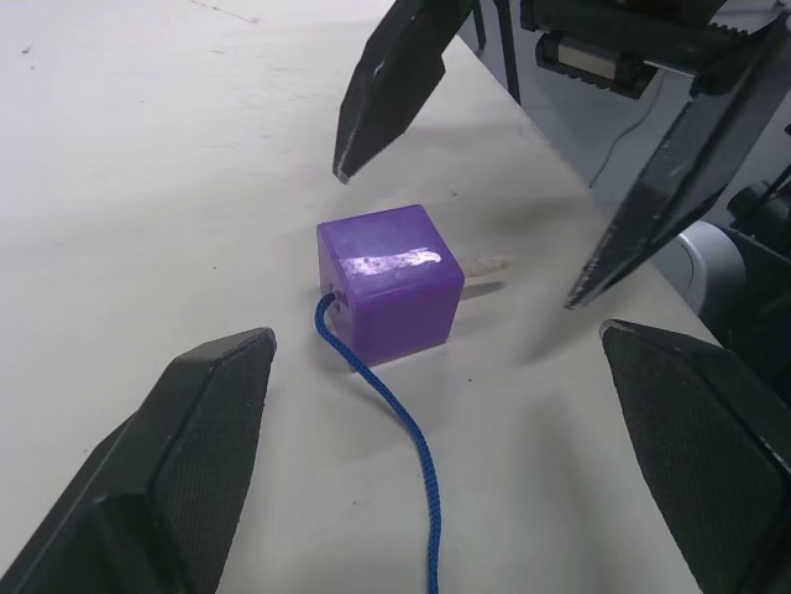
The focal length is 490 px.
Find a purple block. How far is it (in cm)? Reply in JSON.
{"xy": [388, 266], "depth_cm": 11.8}
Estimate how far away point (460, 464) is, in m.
0.116
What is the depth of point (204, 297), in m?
0.142
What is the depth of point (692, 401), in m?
0.071
